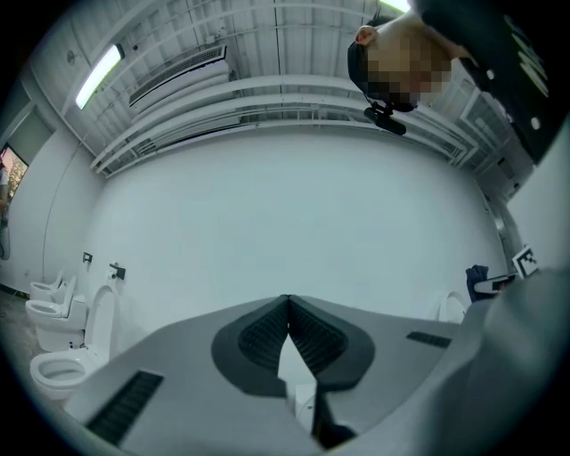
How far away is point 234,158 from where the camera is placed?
101.2cm

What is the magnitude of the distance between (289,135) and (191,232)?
1.153 meters

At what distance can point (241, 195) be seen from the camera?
85.1 cm

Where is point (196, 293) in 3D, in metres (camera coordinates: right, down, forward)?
(-0.484, 0.346, 0.620)

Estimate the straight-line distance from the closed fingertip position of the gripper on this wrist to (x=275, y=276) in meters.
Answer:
0.563

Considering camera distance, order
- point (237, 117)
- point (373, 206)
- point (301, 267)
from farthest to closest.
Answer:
point (237, 117)
point (373, 206)
point (301, 267)

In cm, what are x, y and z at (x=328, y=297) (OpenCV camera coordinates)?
(20.5, 32.3, 58.8)

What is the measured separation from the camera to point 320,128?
3.747 ft

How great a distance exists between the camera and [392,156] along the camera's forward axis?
38.76 inches

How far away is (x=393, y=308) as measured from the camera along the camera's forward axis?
53.4cm

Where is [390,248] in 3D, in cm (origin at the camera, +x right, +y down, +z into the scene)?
(60.9, 10.8, 66.1)

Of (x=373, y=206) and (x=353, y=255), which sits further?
(x=373, y=206)

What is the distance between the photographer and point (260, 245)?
71.0 cm

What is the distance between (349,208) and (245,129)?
1156mm

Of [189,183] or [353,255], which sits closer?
[353,255]

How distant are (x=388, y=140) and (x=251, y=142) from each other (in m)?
1.446

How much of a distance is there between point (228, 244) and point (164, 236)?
0.538 meters

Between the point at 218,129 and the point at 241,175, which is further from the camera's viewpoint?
the point at 218,129

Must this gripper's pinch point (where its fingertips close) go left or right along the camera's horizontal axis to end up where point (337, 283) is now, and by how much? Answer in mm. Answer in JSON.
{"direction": "right", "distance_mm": 251}

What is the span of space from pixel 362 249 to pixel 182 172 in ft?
5.092

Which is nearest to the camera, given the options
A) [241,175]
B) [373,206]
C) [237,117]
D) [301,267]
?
[301,267]

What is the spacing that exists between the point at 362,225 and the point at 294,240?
414 millimetres

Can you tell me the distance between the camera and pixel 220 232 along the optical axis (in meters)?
0.752

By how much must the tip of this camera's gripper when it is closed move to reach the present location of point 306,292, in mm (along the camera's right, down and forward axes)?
(95, 244, 495)

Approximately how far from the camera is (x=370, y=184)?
2.782 feet

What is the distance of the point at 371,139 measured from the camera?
108.2cm

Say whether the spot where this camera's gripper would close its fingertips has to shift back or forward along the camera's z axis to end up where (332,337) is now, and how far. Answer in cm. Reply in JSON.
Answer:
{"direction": "back", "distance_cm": 5.2}
